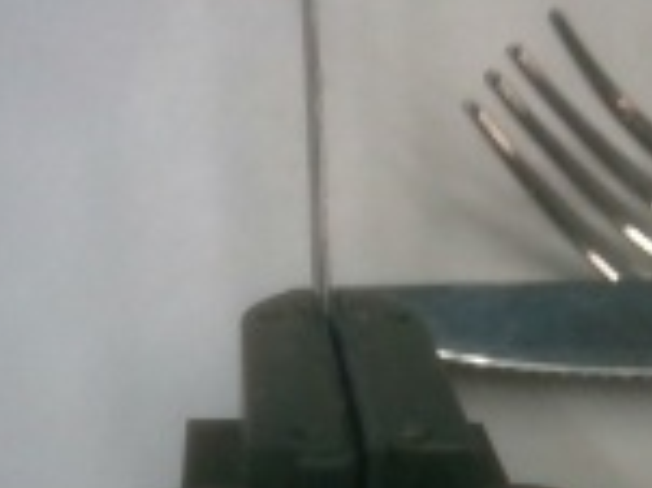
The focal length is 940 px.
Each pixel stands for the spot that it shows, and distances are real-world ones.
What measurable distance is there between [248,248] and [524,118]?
0.153 feet

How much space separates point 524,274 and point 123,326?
2.27 inches

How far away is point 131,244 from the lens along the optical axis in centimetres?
14.1

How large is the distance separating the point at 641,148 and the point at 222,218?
63 millimetres

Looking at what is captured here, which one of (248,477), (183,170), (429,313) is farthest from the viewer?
(183,170)

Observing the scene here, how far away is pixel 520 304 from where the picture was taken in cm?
12.6

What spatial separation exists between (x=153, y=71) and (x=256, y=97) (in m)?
0.019

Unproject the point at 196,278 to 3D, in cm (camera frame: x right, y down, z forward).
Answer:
(-1.9, 0.5, 13.7)

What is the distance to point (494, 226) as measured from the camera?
13.9cm

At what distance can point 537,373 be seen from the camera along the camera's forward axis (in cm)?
12.6

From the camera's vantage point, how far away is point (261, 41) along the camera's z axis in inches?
6.24

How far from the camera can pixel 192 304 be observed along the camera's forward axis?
135 millimetres

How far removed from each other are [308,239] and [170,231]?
0.021 m

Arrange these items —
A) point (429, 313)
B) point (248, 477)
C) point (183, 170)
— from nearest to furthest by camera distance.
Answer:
1. point (248, 477)
2. point (429, 313)
3. point (183, 170)

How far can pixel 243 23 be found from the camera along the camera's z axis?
0.527 feet

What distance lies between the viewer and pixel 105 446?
0.125 meters

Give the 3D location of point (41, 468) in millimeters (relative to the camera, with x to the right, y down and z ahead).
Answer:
(-39, 31, 124)

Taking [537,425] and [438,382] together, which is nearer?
[438,382]

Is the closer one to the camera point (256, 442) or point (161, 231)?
point (256, 442)

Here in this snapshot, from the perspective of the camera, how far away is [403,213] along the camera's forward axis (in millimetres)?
141

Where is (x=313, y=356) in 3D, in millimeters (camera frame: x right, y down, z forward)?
(-1, 11, 90)

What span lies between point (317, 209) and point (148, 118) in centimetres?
3.3

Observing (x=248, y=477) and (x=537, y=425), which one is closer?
(x=248, y=477)
